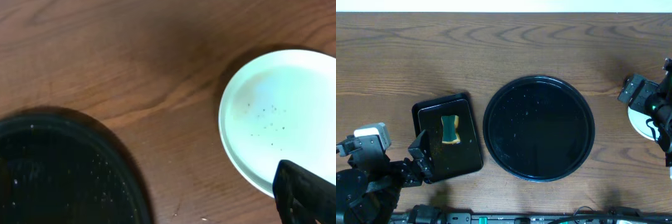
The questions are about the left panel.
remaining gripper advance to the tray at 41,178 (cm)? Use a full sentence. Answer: Along where the gripper points, the separation between its tips and the tray at 41,178 is 21.8 centimeters.
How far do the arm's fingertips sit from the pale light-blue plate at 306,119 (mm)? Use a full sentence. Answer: The pale light-blue plate at 306,119 sits 323 millimeters from the gripper's fingertips.
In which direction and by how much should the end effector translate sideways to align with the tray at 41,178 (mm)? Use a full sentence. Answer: Seen from the wrist camera, the tray at 41,178 is offset from the fingertips by 138 millimeters left.
